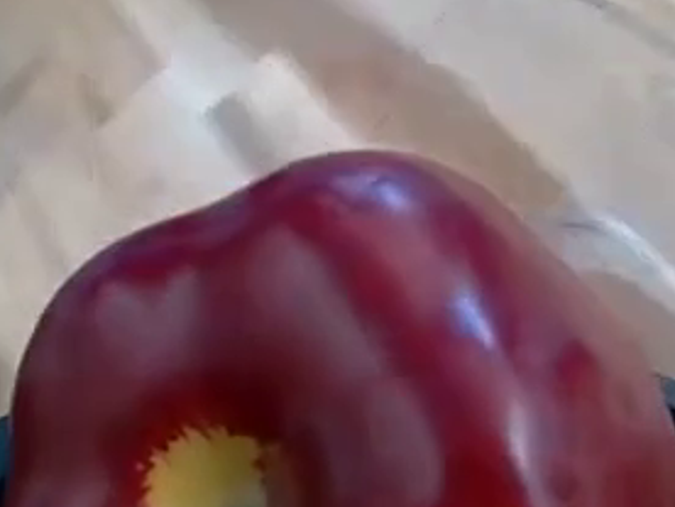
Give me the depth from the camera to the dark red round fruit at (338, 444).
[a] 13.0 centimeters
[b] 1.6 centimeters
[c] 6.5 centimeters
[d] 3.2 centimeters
c
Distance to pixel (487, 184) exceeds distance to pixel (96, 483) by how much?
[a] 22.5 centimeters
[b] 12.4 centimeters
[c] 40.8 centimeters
a
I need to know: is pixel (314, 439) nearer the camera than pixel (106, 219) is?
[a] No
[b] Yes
b
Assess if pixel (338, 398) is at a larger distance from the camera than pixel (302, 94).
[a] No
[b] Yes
a
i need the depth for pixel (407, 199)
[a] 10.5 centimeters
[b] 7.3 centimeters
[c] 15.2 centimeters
b
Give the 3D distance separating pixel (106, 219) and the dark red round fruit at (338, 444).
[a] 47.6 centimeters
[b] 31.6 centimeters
b
